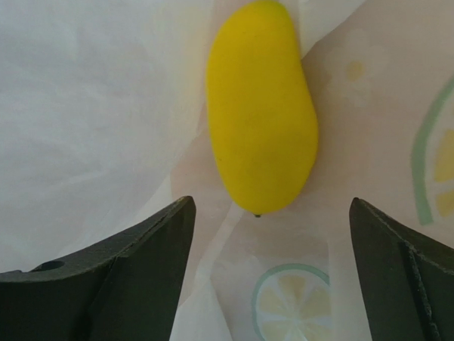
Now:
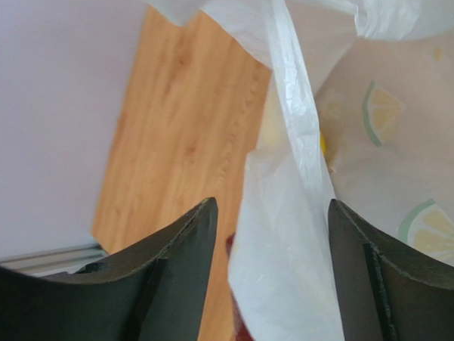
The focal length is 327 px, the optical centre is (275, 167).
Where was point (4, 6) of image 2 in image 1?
out of view
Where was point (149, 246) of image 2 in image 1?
on the gripper
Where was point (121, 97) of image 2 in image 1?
out of view
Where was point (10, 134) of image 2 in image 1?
out of view
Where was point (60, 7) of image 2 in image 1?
out of view
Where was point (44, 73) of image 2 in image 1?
out of view
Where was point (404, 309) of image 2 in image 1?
on the gripper
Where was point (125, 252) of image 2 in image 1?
on the gripper
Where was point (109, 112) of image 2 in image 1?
out of view
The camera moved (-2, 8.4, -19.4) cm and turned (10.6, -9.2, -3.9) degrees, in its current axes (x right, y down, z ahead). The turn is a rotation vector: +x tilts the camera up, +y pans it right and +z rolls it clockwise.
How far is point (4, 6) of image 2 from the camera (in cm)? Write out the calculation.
Match in image 1: out of view, so can't triangulate
Estimated depth ≈ 48.1 cm
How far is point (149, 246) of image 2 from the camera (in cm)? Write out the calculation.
Match in image 1: it moves with the camera, so can't triangulate
Estimated depth ≈ 9.0 cm
